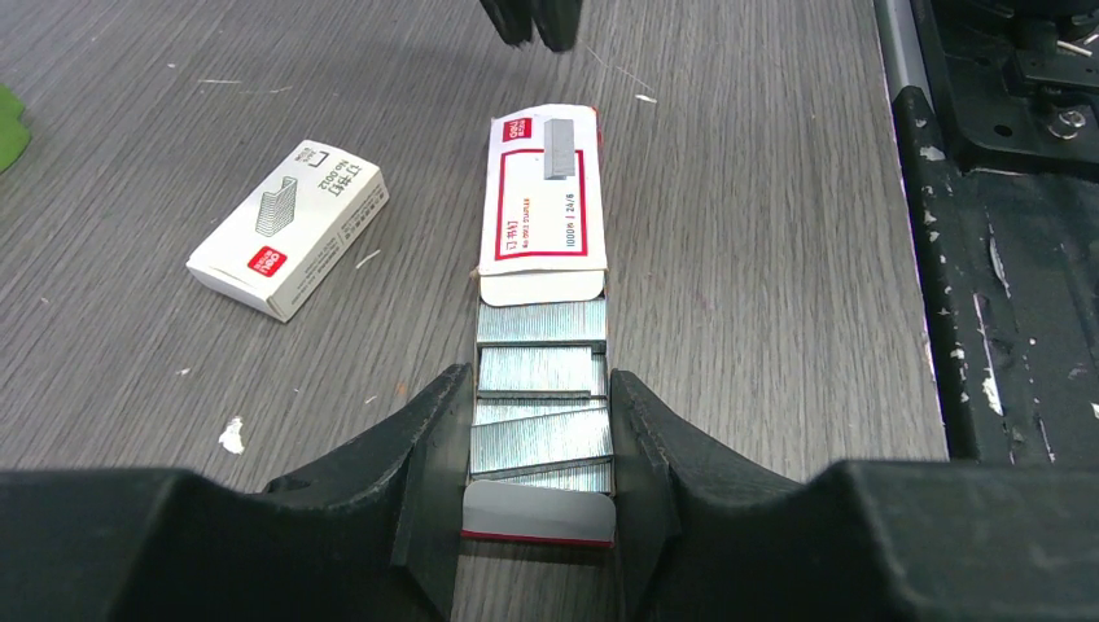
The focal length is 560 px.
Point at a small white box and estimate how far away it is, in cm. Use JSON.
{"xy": [268, 253], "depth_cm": 16.0}
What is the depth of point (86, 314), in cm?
16.8
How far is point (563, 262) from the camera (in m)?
0.155
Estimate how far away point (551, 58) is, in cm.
23.3
